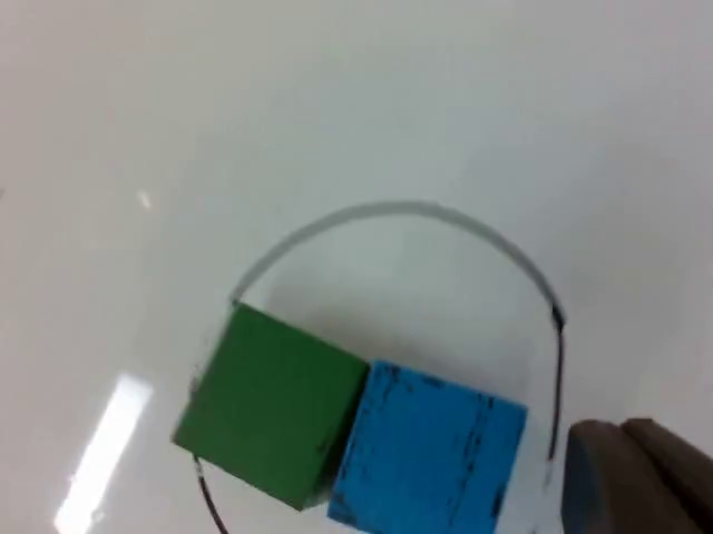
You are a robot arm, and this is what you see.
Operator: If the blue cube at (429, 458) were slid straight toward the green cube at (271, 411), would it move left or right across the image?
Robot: left
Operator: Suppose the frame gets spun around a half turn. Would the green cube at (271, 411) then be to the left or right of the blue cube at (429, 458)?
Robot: right
